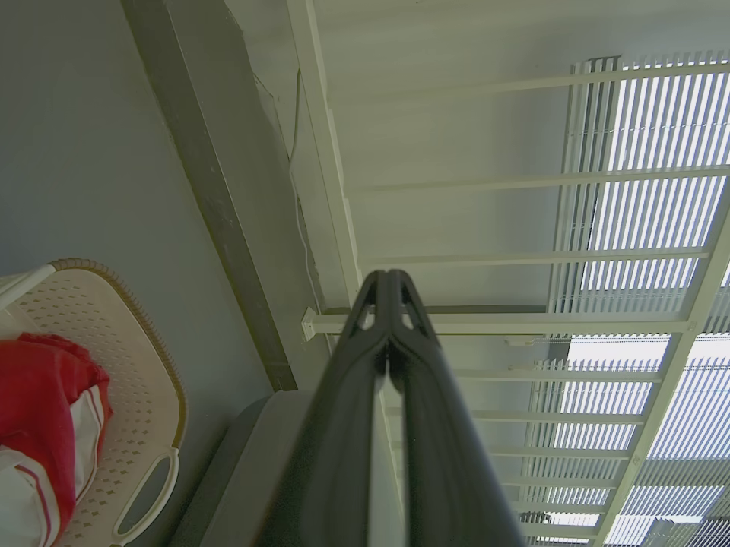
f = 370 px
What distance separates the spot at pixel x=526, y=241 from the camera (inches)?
Around 41 inches.
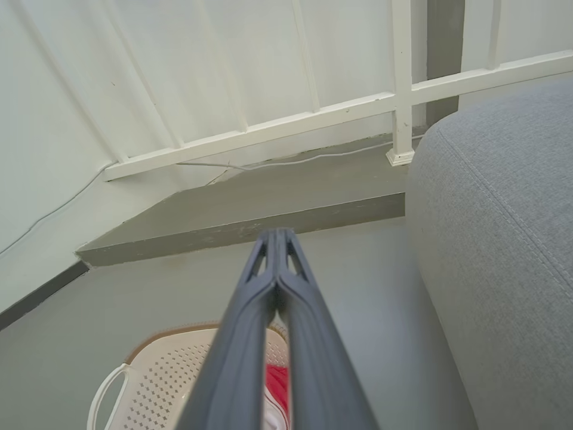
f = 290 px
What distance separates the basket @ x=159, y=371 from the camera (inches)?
Around 18 inches.
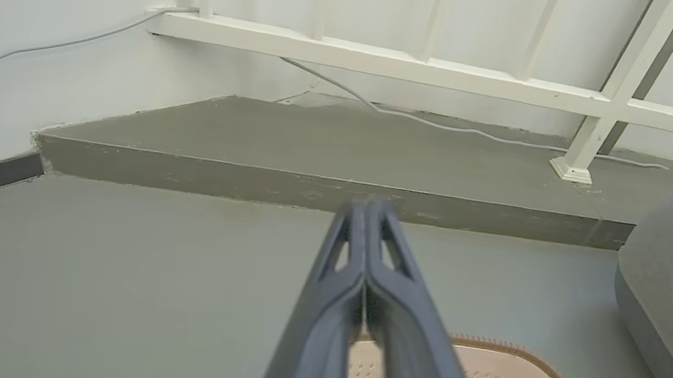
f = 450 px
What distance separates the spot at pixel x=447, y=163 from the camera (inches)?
Around 34 inches.
